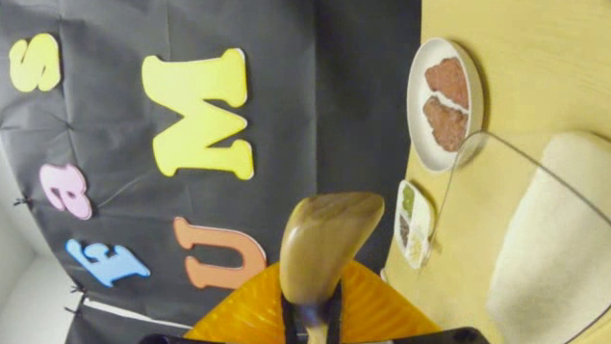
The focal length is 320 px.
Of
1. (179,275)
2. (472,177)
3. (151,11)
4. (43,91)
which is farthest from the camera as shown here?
(179,275)

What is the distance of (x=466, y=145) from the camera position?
1.402ft

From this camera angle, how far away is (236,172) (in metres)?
0.77

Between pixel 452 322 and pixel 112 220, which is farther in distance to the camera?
pixel 112 220

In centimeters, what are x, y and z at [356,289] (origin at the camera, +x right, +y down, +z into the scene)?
(1.9, 5.0, 10.6)

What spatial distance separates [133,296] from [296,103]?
3.369 feet

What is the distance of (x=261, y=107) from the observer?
700mm

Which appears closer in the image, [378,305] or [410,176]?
[378,305]

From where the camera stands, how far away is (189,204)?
2.678 ft

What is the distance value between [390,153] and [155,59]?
641mm

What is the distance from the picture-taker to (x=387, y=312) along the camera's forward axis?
0.293 feet

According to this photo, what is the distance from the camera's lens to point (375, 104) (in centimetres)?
67.8

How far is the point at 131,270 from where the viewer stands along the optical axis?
93.3 cm

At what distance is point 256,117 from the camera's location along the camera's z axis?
711 millimetres

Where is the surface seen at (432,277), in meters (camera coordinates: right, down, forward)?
(0.263, 0.256, 0.576)

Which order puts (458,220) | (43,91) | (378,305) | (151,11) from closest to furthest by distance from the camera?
(378,305) → (458,220) → (151,11) → (43,91)

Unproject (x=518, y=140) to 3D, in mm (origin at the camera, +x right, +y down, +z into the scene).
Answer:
(259, -35, 310)

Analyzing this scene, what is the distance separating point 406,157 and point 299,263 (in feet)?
2.22

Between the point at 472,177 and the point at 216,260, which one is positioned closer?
the point at 472,177

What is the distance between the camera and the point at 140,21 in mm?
600

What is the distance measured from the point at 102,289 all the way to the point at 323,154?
1101mm

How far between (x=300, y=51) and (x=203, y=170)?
0.42 meters

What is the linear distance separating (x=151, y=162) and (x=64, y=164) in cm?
35.5
